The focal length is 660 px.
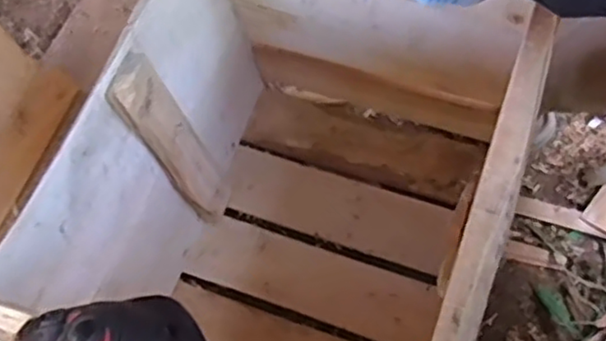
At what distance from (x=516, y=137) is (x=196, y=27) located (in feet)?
1.218

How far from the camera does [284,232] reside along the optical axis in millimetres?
905

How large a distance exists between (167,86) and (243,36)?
198 mm

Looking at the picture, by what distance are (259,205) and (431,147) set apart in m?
0.253

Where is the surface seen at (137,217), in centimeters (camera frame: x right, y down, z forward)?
(-17.4, 4.9, 73.7)

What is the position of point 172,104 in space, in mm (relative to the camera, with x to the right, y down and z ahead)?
(-130, -69, 690)

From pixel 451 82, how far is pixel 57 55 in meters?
0.593

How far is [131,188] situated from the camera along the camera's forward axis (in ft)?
2.313

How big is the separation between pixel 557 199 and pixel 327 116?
34.4cm

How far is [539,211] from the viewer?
87.5 cm

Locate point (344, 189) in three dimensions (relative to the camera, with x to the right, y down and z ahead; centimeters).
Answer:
(6.1, 2.4, 90.9)

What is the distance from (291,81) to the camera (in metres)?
0.953

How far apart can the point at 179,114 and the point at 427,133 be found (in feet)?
1.229

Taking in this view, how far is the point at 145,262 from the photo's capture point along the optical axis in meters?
0.770

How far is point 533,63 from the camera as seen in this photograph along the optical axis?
547mm

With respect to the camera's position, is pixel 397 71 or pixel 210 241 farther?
pixel 210 241

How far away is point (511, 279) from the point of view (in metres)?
0.856

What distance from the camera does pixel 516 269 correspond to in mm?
860

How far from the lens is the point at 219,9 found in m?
0.769
